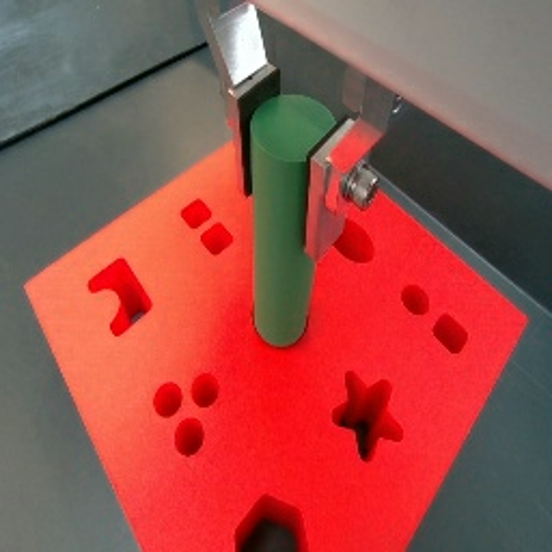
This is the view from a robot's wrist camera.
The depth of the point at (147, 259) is nine inches.
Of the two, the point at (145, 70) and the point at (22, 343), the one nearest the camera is the point at (22, 343).
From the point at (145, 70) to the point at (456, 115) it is seventeen inches.
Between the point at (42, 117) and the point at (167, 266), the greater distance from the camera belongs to the point at (42, 117).
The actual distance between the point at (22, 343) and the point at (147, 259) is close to five inches.
